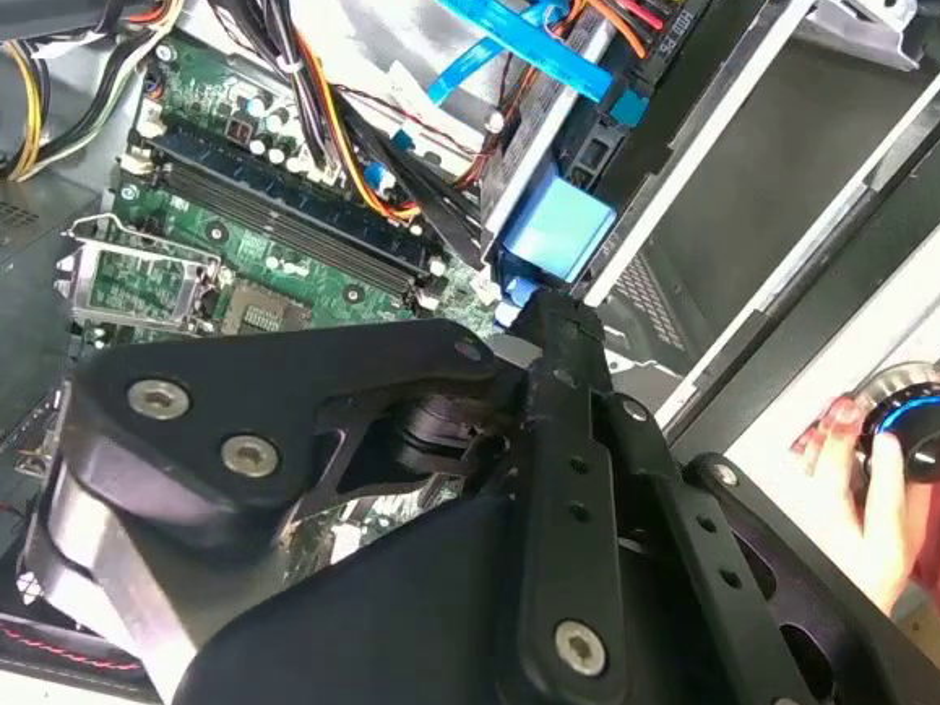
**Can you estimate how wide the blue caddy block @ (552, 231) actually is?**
2.7 centimetres, roughly.

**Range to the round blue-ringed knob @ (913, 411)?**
About 39.9 centimetres from the camera.

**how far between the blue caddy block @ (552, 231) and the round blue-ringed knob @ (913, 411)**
It comes to 32.3 centimetres.

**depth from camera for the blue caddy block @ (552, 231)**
Maybe 19.1 centimetres.

